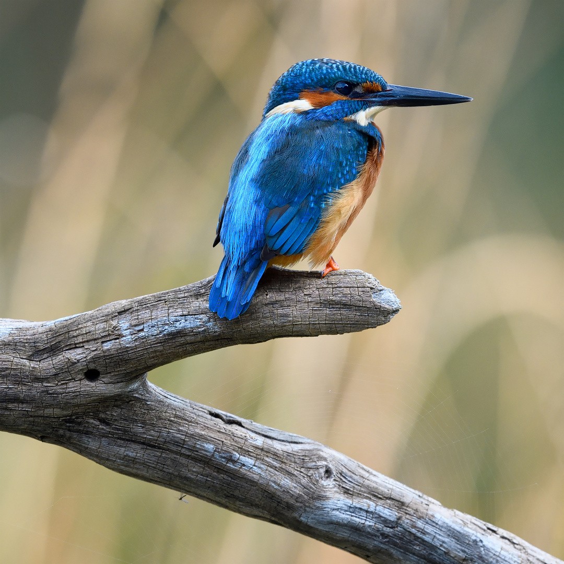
Estimate depth: the spot at pixel <302, 146>. Report lengths in centimetres. -> Approx. 31.8 cm
What's the depth of the bird at pixel <303, 174> in this frame (centimetres)? -> Approx. 31.3 cm
Give the depth of the spot at pixel <72, 360> relative to the camera. Report lengths in centimetres. -> Approx. 29.5 cm
